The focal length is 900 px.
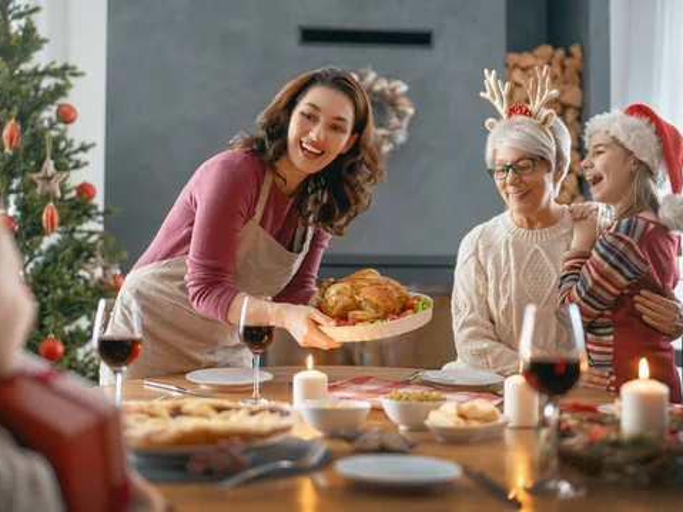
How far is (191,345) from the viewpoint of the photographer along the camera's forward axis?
2.45m

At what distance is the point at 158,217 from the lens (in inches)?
184

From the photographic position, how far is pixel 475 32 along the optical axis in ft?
16.1

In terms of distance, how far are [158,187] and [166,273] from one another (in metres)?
2.30

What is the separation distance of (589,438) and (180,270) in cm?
147

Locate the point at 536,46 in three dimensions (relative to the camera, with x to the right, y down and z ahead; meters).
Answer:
(1.16, -1.25, 5.39)

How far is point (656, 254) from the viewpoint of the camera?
245 cm

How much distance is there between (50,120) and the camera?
13.3 ft

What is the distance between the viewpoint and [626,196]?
2.66m

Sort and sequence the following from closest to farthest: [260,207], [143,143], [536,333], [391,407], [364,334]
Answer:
[536,333], [391,407], [364,334], [260,207], [143,143]

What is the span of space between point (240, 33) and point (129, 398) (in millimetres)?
3307

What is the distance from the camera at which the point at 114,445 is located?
0.85 m

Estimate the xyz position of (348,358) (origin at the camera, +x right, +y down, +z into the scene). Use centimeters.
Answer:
(3, 37, 328)

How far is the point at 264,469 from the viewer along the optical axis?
1.12m

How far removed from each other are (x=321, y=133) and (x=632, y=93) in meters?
3.07

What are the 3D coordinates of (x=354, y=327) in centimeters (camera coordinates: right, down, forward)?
(3, 16, 204)

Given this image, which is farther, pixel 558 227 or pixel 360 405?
pixel 558 227

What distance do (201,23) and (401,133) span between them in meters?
1.20

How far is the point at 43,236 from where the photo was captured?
389 cm

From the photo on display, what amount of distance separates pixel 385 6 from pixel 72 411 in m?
4.30

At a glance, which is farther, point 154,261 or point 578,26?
point 578,26

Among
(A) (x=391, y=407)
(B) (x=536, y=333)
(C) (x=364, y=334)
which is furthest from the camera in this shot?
(C) (x=364, y=334)

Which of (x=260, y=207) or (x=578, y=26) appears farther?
(x=578, y=26)
